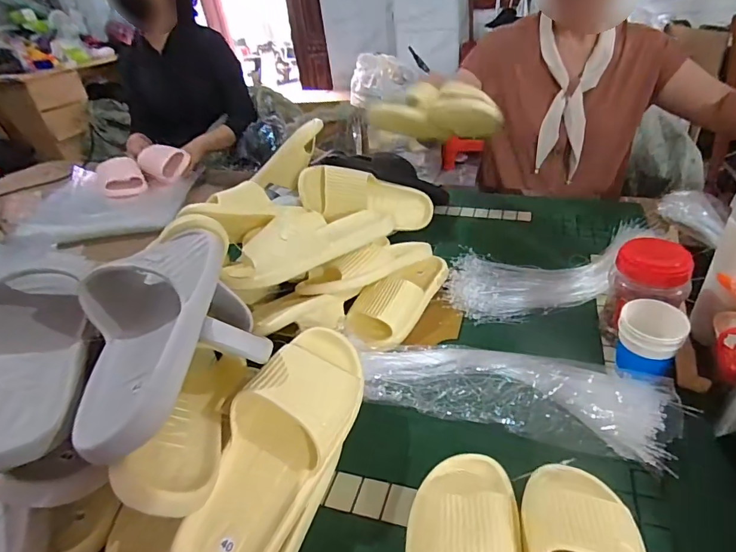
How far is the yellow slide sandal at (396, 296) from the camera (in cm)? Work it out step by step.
Opposite edges: (431, 255), (369, 348)
Actual size: about 17.4 cm
Size in the image = sqrt((431 - 369)^2 + (348 - 255)^2) = 112 px
Focal length: about 440 px
Distance from the camera = focal length * actual size / size in the image = 440 * 17.4 / 112 = 68.4 cm
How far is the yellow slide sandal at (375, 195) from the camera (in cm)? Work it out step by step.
Opposite edges: (297, 189), (434, 208)
Actual size: about 25.7 cm
Size in the image = sqrt((434 - 297)^2 + (208 - 189)^2) = 138 px
Distance from the camera = focal length * actual size / size in the image = 440 * 25.7 / 138 = 81.9 cm
